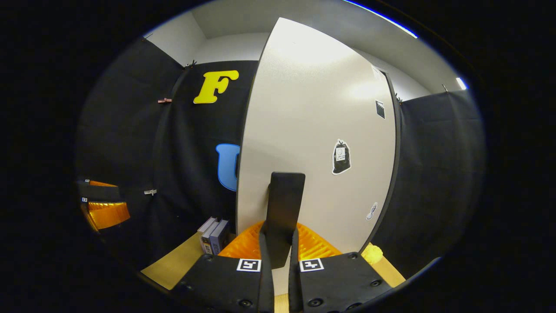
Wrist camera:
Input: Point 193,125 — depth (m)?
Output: Estimated at 0.746 m.
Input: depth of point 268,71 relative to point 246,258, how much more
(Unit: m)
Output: by 0.081 m
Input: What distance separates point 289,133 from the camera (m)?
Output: Close to 0.161 m.
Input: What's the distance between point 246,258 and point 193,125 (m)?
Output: Around 0.914 m, point to point.
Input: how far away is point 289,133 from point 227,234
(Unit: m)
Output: 0.617 m or so.
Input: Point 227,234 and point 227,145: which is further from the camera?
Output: Point 227,145 is farther.
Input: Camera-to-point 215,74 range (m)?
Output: Estimated at 0.750 m.
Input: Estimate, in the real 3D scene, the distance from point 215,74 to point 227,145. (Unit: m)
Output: Approximately 0.630 m.
